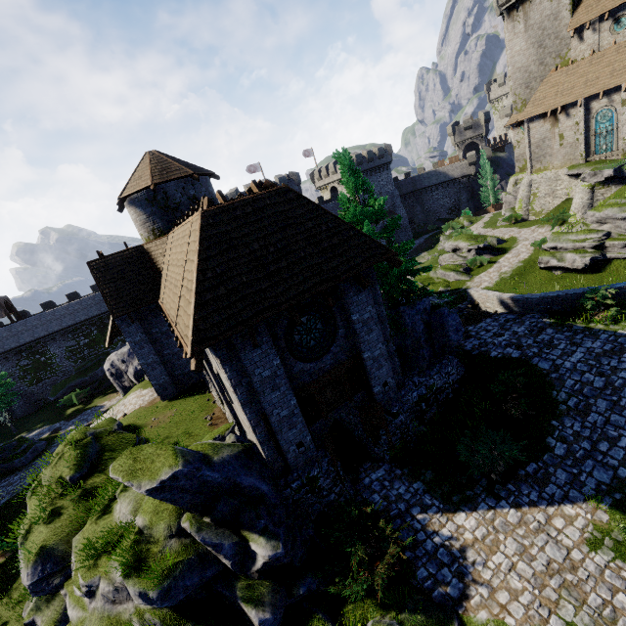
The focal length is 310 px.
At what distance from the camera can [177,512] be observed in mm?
9242

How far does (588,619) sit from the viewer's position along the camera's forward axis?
7.25 meters

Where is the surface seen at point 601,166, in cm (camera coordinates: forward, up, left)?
(2572, 1202, -2367)

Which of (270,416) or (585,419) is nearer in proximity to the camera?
(270,416)

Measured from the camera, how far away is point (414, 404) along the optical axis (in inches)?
482

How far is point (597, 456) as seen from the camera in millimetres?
9750

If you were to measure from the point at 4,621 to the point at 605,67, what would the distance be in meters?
53.8

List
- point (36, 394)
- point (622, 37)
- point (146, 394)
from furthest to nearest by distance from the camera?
point (36, 394) → point (622, 37) → point (146, 394)

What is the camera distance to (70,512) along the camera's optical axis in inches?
475

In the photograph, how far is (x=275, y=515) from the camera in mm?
9266

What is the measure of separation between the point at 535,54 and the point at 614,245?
84.6ft

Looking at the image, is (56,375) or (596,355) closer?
(596,355)

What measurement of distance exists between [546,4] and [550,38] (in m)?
2.89

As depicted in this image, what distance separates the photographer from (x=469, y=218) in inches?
1868

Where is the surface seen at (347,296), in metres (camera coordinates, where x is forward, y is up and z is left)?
(10.20, 0.53, -1.13)

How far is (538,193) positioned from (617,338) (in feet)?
95.5

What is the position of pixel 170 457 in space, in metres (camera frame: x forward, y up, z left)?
(8.74, -4.03, 3.97)

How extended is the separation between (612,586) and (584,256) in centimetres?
1963

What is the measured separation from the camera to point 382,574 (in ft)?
26.2

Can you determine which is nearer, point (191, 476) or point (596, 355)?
point (191, 476)

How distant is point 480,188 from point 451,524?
57126 mm

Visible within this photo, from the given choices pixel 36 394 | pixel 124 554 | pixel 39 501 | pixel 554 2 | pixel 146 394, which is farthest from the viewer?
pixel 36 394

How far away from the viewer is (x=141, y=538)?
917 cm
